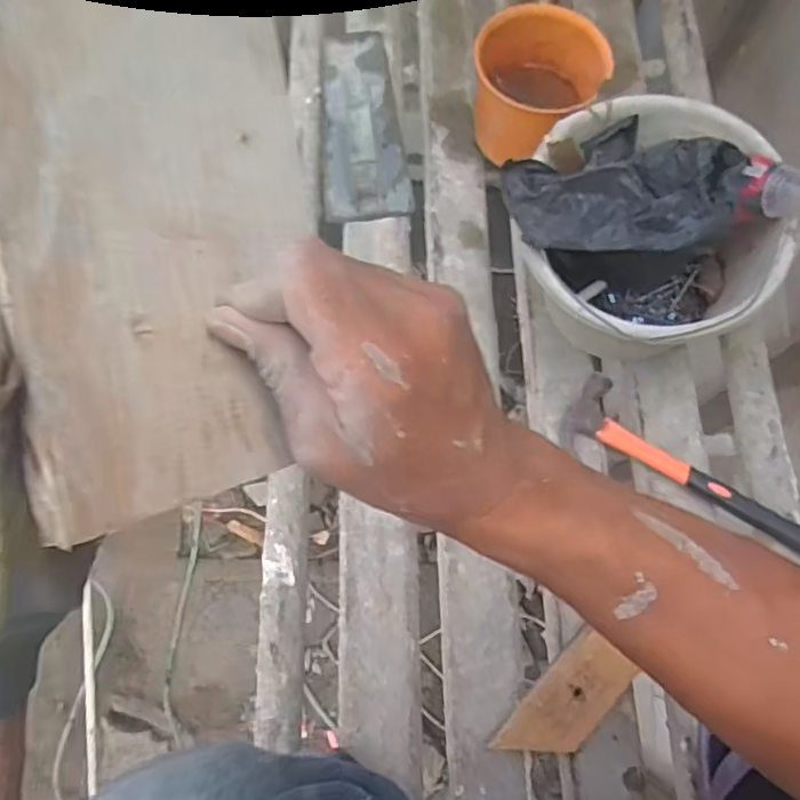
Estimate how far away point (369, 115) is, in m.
0.781
